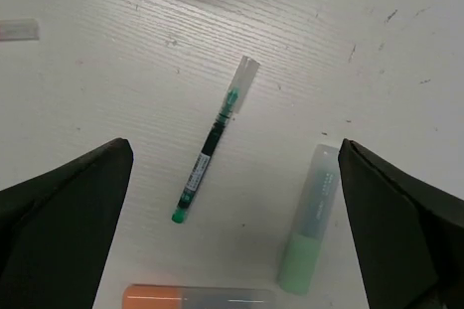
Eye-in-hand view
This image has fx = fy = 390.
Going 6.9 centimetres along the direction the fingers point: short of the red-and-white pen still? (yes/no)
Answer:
Yes
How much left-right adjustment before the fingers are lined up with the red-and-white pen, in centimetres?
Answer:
Roughly 18.2 centimetres to the left.
